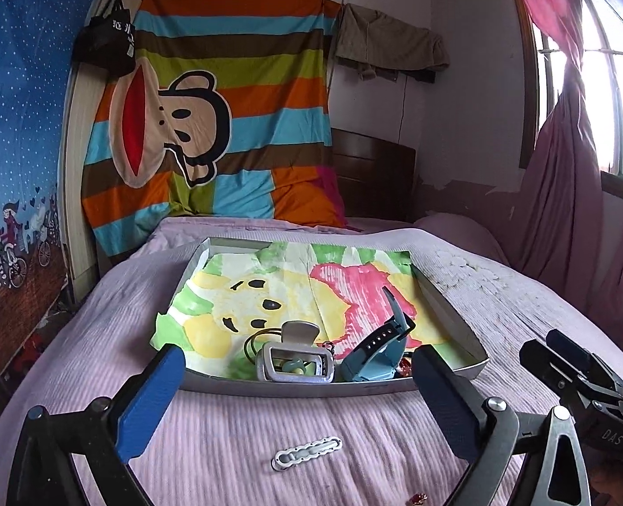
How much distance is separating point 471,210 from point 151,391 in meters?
1.546

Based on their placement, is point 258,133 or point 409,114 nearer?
point 258,133

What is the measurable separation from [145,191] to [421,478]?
125.3 centimetres

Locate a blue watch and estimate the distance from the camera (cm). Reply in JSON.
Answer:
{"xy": [376, 351], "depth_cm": 22.2}

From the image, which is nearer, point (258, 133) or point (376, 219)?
point (258, 133)

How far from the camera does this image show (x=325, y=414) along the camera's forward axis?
197 mm

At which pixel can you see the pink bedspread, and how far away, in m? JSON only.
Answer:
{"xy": [224, 461], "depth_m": 0.137}

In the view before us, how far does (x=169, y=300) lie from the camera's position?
0.284 meters

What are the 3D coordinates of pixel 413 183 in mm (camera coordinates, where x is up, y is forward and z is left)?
(497, 1776, -720)

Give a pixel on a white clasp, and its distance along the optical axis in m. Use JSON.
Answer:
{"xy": [306, 453], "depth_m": 0.157}

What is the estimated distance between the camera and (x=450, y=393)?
0.234 feet

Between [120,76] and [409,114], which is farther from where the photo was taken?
[409,114]

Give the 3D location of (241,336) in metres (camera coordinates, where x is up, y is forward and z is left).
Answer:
(-0.086, 0.266, 0.073)

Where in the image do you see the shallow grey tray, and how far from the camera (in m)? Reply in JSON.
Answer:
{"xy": [294, 389], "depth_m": 0.198}

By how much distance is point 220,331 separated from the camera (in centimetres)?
26.3

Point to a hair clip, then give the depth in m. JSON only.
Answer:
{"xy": [296, 353], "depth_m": 0.216}

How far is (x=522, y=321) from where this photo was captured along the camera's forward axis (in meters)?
0.336

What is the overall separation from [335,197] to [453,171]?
0.751 meters

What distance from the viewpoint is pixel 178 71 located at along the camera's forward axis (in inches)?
43.65

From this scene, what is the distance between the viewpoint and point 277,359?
0.210m

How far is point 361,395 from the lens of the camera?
0.720 feet

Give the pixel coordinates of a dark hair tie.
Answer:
(259,342)

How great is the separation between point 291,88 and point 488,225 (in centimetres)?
127.1
